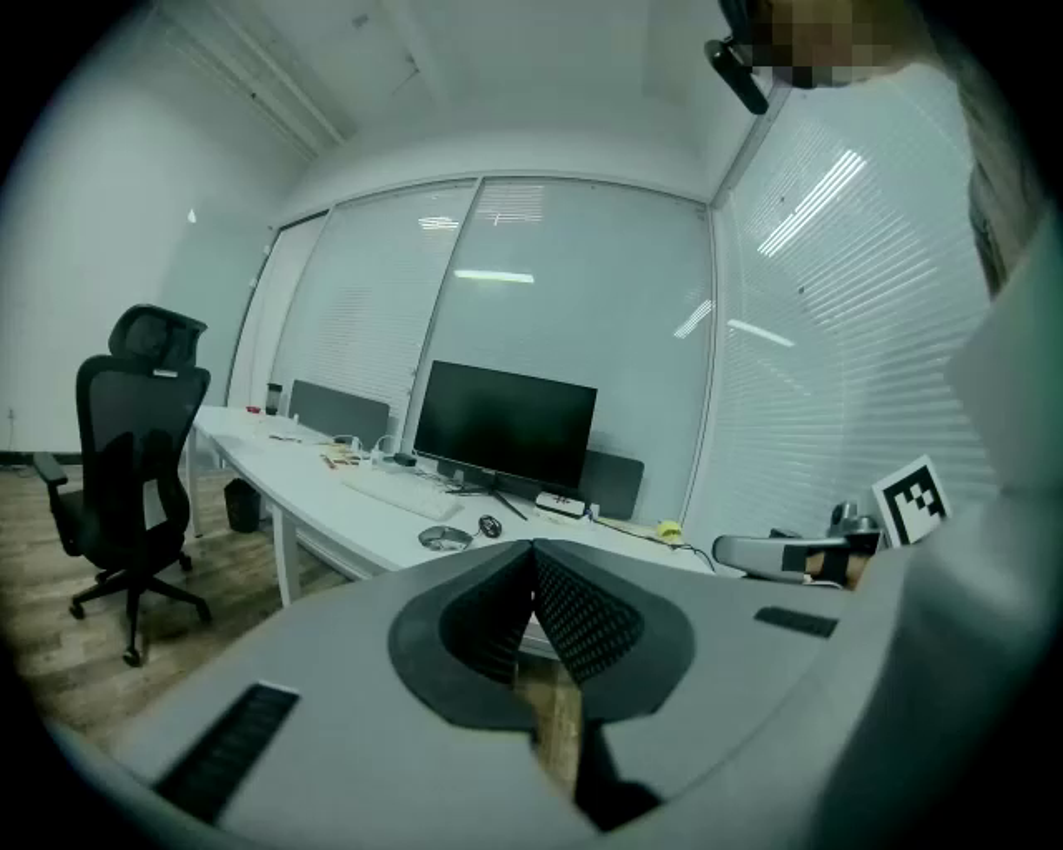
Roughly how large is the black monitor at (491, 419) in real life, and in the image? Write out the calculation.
Physical span ≈ 60.5 cm
Endpoints: (423, 404), (587, 440)
Span in pixels = √((587 - 423)² + (440 - 404)²) = 168 px
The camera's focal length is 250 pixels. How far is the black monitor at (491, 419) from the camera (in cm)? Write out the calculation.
Distance = focal length · physical span / span in pixels = 250 · 60.5 / 168 = 90.0 cm
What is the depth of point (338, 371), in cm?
115.9
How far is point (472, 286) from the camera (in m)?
1.081
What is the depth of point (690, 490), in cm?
89.3
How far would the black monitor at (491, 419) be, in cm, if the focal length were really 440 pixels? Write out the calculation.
Distance = focal length · physical span / span in pixels = 440 · 60.5 / 168 = 158.5 cm
